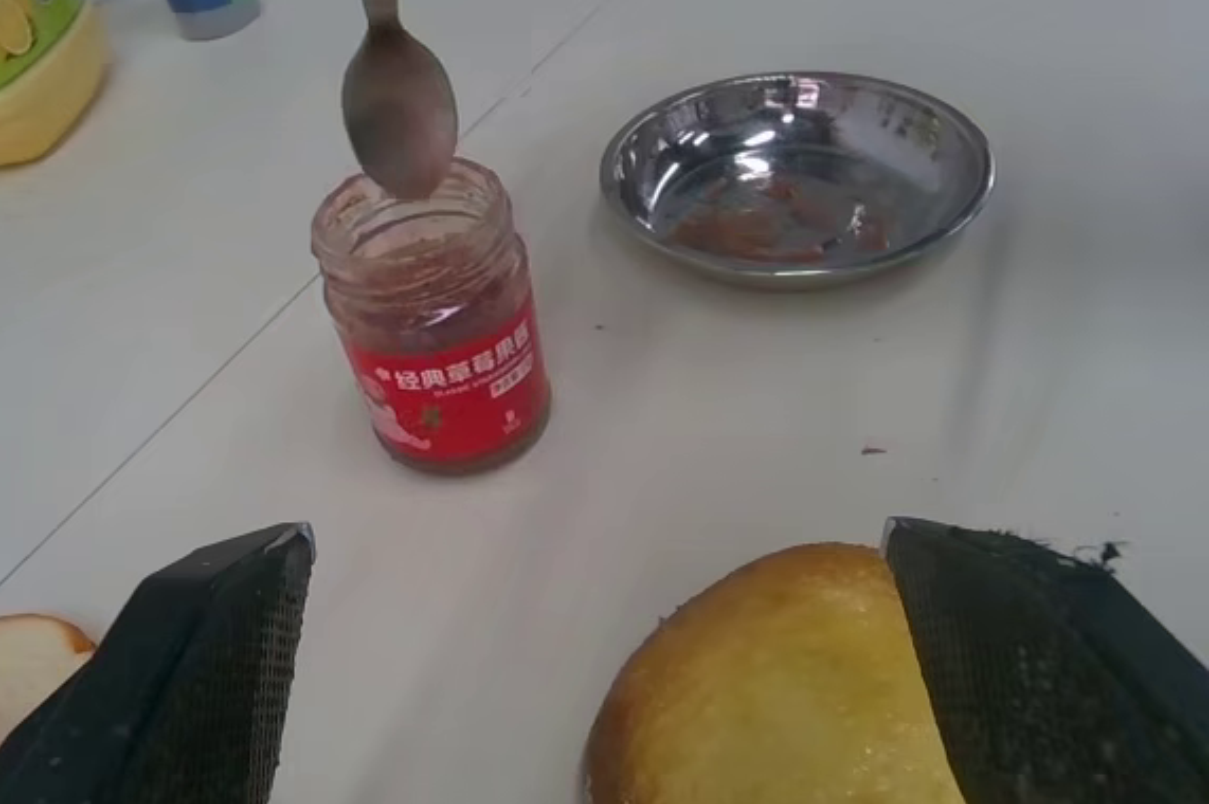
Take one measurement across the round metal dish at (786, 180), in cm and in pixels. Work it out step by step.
Physical span ≈ 13.6 cm
Endpoints: (600, 180), (991, 180)
Span in the image = 991 − 600 = 391 px
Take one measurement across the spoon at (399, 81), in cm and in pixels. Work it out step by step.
Physical span ≈ 2.4 cm
Endpoints: (344, 81), (447, 81)
Span in the image = 447 − 344 = 103 px
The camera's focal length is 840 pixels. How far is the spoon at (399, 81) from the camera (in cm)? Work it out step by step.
Distance from the camera = focal length × physical span / span in the image = 840 × 2.4 / 103 = 19.6 cm
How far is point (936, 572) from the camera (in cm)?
9.2
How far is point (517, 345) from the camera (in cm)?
22.9
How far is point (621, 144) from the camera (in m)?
0.329
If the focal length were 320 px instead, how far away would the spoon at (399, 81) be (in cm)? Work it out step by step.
Distance from the camera = focal length × physical span / span in the image = 320 × 2.4 / 103 = 7.5 cm
